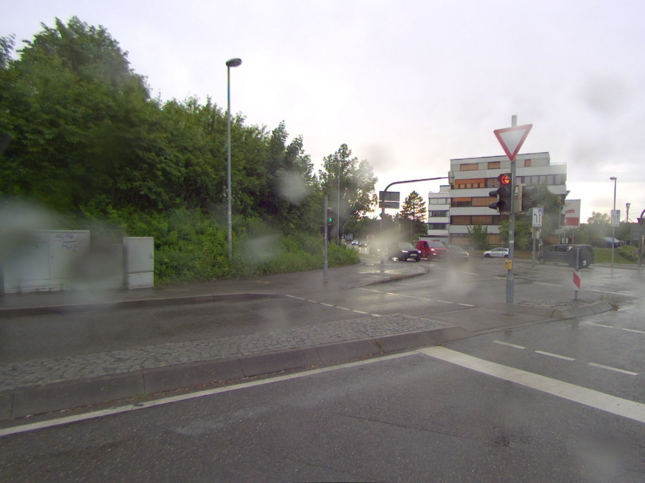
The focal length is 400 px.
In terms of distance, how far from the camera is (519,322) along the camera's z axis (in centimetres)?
745

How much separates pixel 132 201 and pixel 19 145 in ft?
13.3

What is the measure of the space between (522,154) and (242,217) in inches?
591

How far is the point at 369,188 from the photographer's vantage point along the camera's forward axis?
163 feet

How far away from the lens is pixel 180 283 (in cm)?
1337

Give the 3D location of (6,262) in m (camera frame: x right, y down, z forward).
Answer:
(-7.80, 0.49, 10.25)

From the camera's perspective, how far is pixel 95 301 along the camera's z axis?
29.7 feet

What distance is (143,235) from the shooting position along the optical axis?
12.1 m

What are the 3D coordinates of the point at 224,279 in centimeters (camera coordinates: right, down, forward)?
(-342, 131, 1416)

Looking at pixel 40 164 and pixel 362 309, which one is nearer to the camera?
pixel 362 309

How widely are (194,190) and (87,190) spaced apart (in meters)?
5.75

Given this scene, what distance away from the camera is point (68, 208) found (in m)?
13.8

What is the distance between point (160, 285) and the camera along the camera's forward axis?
497 inches

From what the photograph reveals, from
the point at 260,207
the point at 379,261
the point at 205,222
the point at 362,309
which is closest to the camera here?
the point at 362,309

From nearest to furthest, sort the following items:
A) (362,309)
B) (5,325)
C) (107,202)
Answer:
(362,309)
(5,325)
(107,202)

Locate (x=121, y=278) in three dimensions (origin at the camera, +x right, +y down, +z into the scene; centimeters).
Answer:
(-574, 101, 1167)

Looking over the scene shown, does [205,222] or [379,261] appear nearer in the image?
[205,222]

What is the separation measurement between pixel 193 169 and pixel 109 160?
3.92 meters

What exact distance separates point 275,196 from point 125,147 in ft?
33.4

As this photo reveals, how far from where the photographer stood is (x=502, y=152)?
8.50m

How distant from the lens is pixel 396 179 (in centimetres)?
2964

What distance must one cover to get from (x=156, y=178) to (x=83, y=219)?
295cm

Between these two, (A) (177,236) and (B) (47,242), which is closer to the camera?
(B) (47,242)
